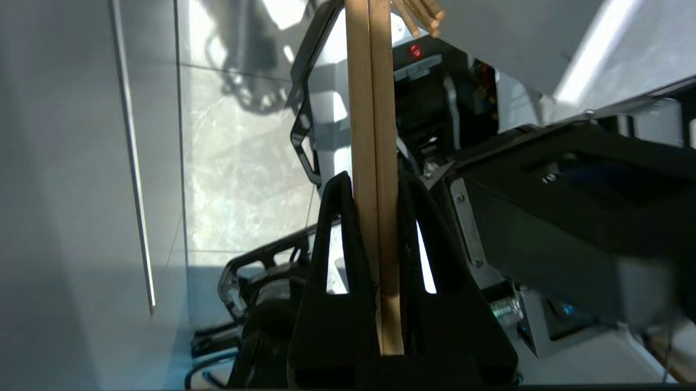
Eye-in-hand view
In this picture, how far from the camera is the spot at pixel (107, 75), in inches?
~17.0 in.
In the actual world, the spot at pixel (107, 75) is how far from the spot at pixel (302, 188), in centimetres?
~75.3 cm.
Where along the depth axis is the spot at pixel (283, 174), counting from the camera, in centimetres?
~111.3 cm.
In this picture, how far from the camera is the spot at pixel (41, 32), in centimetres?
~30.2 cm.
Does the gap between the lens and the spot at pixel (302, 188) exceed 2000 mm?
No.
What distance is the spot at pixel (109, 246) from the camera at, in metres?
~0.463 m.
